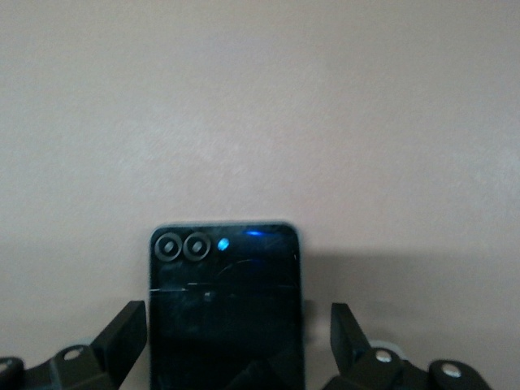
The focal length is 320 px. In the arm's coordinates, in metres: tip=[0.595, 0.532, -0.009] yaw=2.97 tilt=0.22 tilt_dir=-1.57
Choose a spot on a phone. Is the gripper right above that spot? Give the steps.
Phone: at (227, 281)
Where the gripper would land: (241, 310)
Gap right in the picture ≈ -0.005 m
Gap up in the picture ≈ 0.017 m
Picture right, in the arm's axes = (cos(yaw), sin(yaw)) = (cos(2.97), sin(2.97)) = (-0.985, 0.171)
Picture up, in the arm's axes = (-sin(yaw), cos(yaw)) = (-0.171, -0.985)
Move = gap right × picture right + gap up × picture up = -0.005 × (-0.985, 0.171) + 0.017 × (-0.171, -0.985) = (0.002, -0.018) m
Goal = tip + move = (0.595, 0.532) + (0.002, -0.018) = (0.597, 0.514) m
Length of the move = √(0.002² + (-0.018)²) = 0.018 m
Lined up (within 0.02 m)? 0.018 < 0.02, so yes
